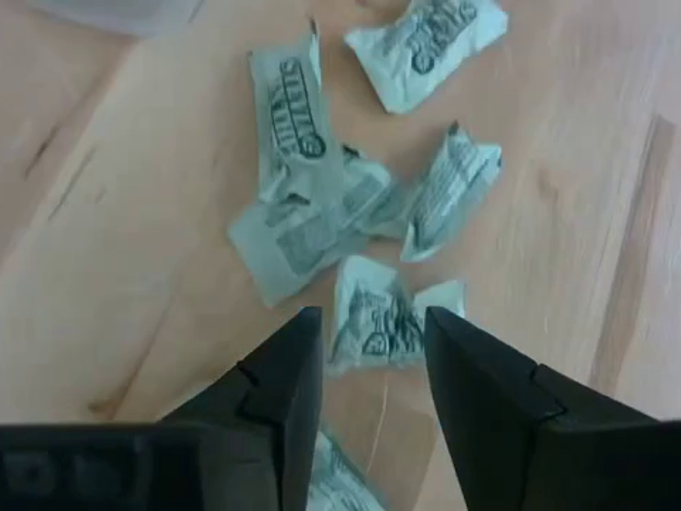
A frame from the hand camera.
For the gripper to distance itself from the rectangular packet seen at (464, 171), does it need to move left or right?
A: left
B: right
A: left
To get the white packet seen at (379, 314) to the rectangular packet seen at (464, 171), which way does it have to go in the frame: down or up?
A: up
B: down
A: up
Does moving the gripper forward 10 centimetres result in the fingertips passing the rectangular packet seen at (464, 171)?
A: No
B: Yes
B: Yes
